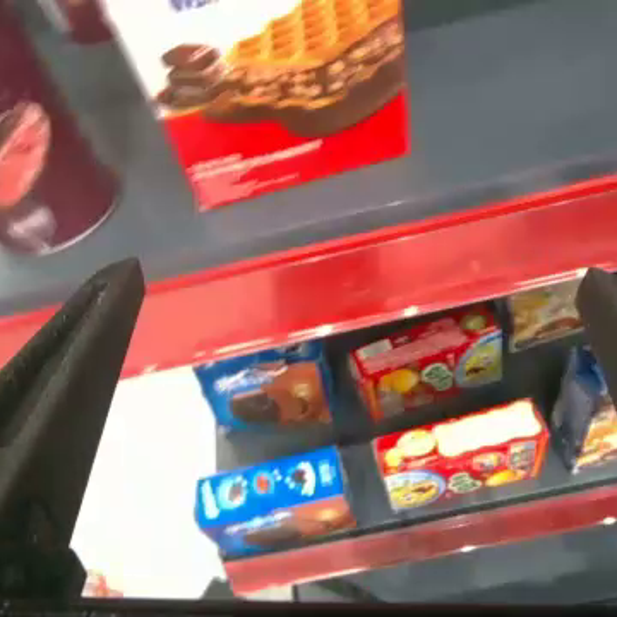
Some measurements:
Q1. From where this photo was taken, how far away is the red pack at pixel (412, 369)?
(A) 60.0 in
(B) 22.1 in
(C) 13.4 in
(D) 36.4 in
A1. (B) 22.1 in

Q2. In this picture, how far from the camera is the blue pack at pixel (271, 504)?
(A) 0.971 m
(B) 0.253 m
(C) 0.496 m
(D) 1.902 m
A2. (C) 0.496 m

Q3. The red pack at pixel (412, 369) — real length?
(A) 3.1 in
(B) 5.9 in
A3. (B) 5.9 in

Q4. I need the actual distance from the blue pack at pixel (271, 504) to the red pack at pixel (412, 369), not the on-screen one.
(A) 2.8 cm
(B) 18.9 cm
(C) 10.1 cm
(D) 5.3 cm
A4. (B) 18.9 cm

